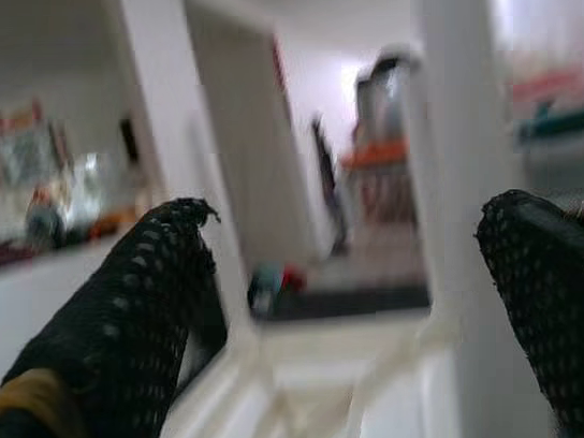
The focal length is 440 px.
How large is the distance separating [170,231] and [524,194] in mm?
69

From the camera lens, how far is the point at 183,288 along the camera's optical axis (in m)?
0.078

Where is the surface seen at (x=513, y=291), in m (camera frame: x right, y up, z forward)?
(0.041, -0.013, 0.080)

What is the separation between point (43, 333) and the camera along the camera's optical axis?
0.065 meters

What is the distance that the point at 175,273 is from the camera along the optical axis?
0.253 feet

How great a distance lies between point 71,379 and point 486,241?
0.077 meters

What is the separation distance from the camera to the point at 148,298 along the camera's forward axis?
6.9cm

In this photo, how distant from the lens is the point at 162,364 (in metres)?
0.070

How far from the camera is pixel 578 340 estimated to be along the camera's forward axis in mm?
64

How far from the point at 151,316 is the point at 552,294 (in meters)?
0.064

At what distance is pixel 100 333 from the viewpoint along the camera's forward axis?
6.3 centimetres

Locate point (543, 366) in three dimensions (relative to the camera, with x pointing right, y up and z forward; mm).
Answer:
(42, -25, 72)

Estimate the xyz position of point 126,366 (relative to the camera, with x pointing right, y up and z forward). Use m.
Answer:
(-0.024, -0.021, 0.064)

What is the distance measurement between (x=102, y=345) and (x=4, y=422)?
14 mm

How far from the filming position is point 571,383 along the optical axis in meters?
0.065

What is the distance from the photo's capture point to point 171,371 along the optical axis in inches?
2.82
